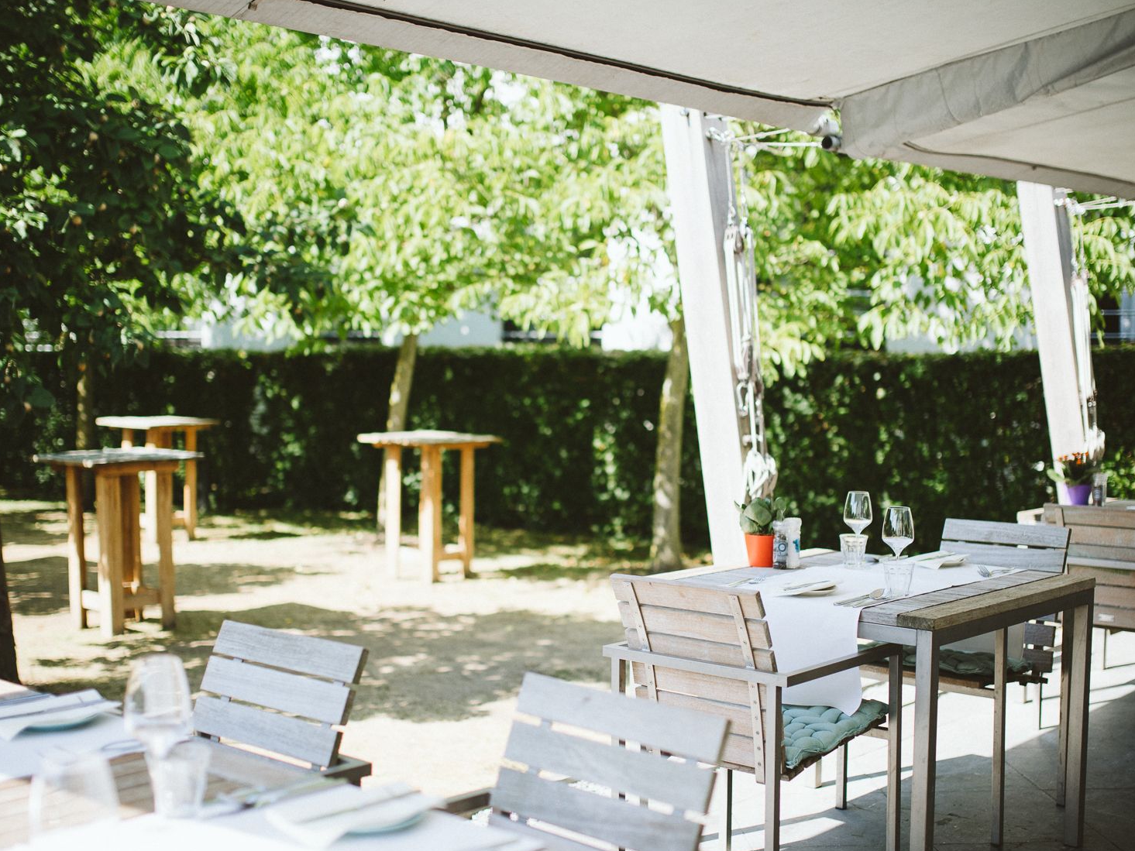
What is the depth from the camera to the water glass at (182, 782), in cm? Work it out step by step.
Edge pixels: (186, 738), (186, 817)
Real size across the line of sight ≈ 10.3 cm
Size in pixels = 817 - 738 = 79 px
Focal length ≈ 1540 px
Depth = focal length × real size / size in pixels = 1540 × 10.3 / 79 = 200.8 cm
